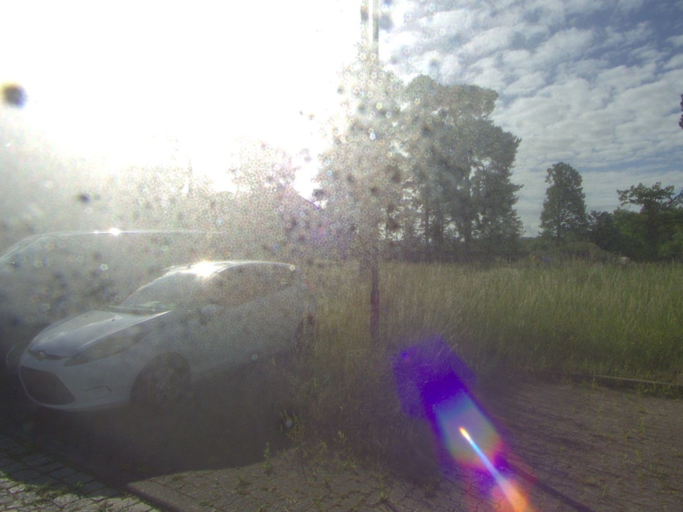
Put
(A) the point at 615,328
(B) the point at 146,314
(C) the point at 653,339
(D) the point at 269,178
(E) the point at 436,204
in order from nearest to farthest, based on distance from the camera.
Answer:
(B) the point at 146,314 → (C) the point at 653,339 → (A) the point at 615,328 → (E) the point at 436,204 → (D) the point at 269,178

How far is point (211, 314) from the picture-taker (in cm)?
495

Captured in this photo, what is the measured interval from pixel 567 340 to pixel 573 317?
88cm

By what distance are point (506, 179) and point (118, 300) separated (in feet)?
152

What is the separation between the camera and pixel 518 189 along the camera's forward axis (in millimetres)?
44767

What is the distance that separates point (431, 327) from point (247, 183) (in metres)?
69.9

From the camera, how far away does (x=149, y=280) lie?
19.5ft

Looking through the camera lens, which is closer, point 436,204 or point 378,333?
point 378,333

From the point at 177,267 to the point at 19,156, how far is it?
25892 millimetres

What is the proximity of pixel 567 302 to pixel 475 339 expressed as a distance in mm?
2944

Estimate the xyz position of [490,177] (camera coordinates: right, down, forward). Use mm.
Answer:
(15543, -7818, 45629)

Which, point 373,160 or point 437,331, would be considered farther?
point 373,160

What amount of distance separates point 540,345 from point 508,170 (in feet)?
141

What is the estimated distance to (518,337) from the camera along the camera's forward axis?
6.28 metres

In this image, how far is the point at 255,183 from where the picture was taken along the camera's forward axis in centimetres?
6629

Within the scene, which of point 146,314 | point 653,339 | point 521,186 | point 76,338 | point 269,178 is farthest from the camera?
point 269,178

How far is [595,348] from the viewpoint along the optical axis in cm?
583

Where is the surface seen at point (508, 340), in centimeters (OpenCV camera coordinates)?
(239, 116, 624)

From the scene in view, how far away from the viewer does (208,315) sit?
5.00 m

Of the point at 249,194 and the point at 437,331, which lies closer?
the point at 437,331

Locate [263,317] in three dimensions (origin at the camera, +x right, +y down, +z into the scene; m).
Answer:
(-1.01, 0.77, 5.78)

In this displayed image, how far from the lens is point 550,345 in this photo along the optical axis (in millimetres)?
6195

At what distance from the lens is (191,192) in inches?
1448
